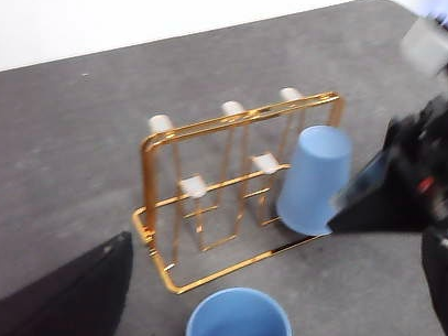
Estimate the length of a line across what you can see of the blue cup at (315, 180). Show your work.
True size ≈ 13.0 cm
Edges: (298, 232), (334, 127)
Size in pixels = √((334 - 298)² + (232 - 127)²) = 111 px
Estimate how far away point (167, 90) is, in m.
0.81
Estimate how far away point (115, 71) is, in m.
0.83
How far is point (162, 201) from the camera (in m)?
0.64
